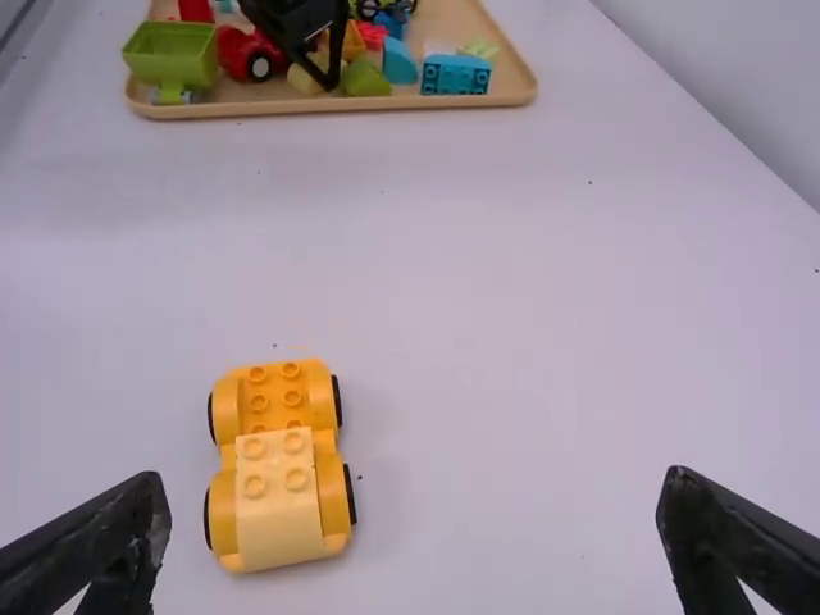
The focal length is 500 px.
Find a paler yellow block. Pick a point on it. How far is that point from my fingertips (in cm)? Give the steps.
Where the fingertips would meet: at (415, 497), depth ≈ 9.5 cm
Paler yellow block: at (279, 509), depth ≈ 19.5 cm
Ahead = object depth - fingertip depth = 19.5 - 9.5 = 10.0 cm
Right of the fingertips ≈ -5.2 cm
Down from the fingertips ≈ 4.1 cm
Distance = √(ahead² + right² + down²) = √(10.0² + (-5.2)² + 4.1²) = 12.0 cm
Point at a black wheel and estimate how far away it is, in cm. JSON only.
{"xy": [349, 483], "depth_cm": 21.6}
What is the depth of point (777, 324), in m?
0.328
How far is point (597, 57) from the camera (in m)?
0.570
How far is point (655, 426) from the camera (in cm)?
27.3
